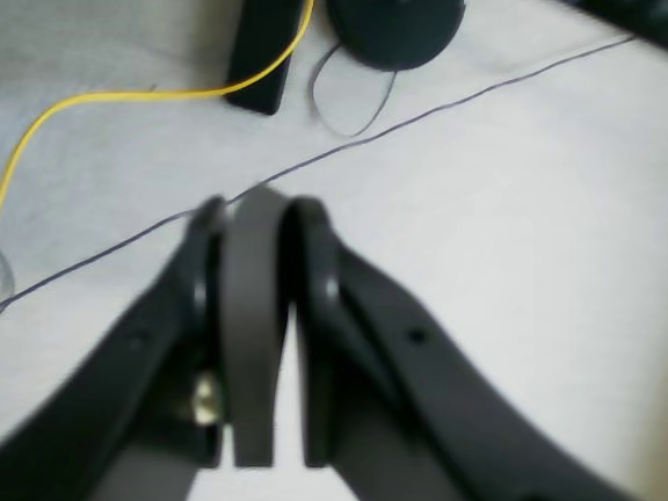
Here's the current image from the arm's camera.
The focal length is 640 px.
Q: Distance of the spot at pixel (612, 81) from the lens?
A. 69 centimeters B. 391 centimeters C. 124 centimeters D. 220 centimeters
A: A. 69 centimeters
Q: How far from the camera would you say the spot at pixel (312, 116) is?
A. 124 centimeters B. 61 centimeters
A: B. 61 centimeters
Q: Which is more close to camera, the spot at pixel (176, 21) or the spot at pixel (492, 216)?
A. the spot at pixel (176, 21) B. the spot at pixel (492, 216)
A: A. the spot at pixel (176, 21)
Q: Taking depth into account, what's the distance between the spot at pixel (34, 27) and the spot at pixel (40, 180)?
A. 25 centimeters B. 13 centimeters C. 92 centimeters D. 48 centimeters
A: B. 13 centimeters
